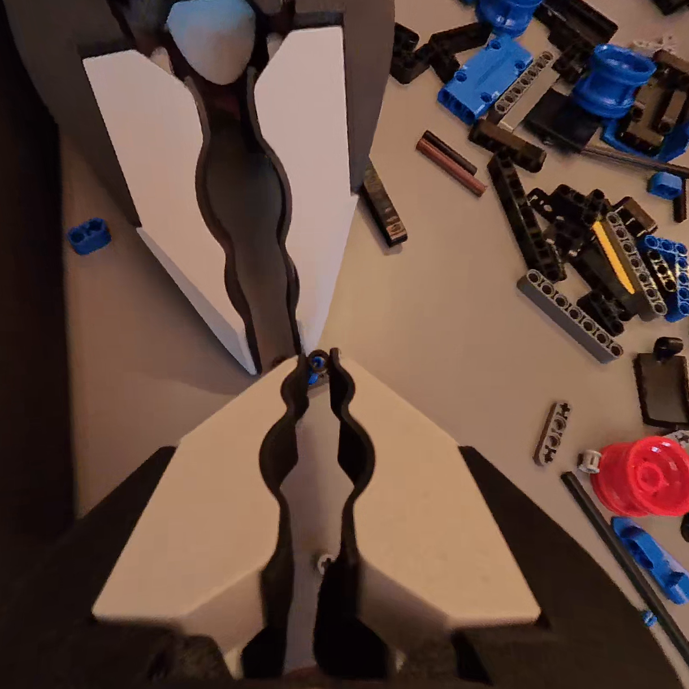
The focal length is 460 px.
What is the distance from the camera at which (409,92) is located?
24.9cm

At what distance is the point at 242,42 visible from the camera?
143mm

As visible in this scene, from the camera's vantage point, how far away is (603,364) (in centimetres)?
21.5

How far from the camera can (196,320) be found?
0.593 ft

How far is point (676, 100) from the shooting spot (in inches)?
10.63

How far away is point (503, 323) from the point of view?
0.212m

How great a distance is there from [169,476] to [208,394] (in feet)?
0.301

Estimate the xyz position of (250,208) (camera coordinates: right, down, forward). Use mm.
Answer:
(-42, -56, 205)

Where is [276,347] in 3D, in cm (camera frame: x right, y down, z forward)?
(-2.8, 0.4, 18.4)

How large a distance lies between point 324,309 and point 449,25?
200mm

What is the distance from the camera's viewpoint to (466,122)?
249 millimetres

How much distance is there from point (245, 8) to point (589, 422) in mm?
195

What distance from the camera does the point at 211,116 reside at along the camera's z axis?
21.8cm

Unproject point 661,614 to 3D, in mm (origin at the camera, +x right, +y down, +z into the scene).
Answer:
(124, 108, 173)

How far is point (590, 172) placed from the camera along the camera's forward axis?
0.843ft
